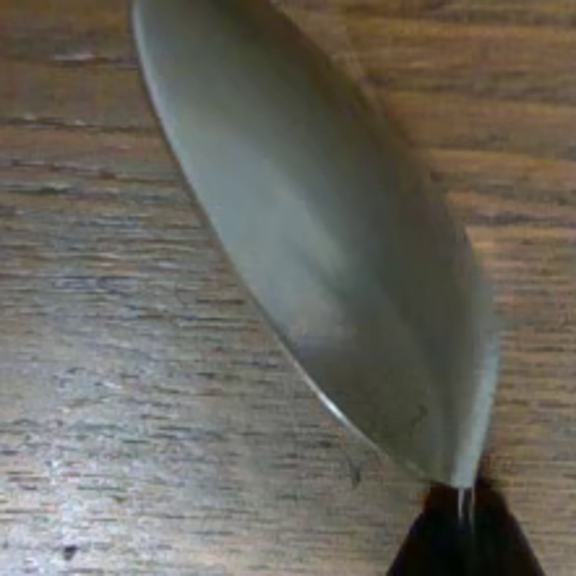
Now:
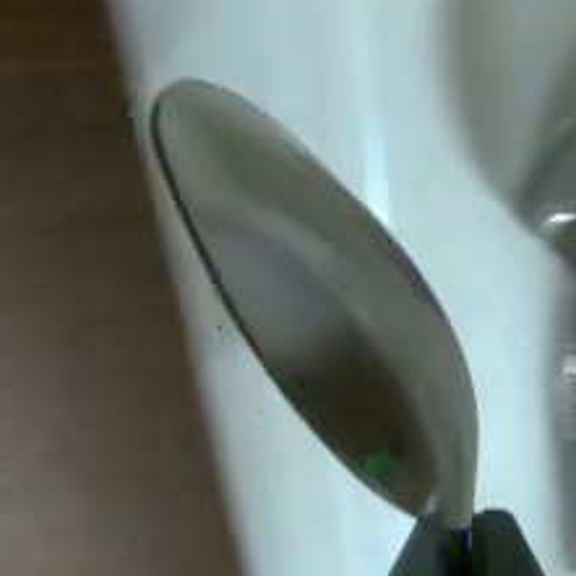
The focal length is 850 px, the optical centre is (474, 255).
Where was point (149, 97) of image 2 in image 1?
out of view
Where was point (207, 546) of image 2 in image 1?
out of view
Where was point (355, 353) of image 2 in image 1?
moved
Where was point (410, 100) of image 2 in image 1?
out of view
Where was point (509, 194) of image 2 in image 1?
out of view
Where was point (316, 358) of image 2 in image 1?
moved
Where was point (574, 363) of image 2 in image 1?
out of view
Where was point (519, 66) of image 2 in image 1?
out of view
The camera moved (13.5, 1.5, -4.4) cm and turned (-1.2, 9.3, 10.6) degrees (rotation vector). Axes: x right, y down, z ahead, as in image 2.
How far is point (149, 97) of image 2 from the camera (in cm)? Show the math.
Match in image 1: out of view, so can't triangulate
Depth by eye ≈ 14.0 cm
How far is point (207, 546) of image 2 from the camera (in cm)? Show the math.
Match in image 1: out of view, so can't triangulate
Depth by eye ≈ 18.8 cm
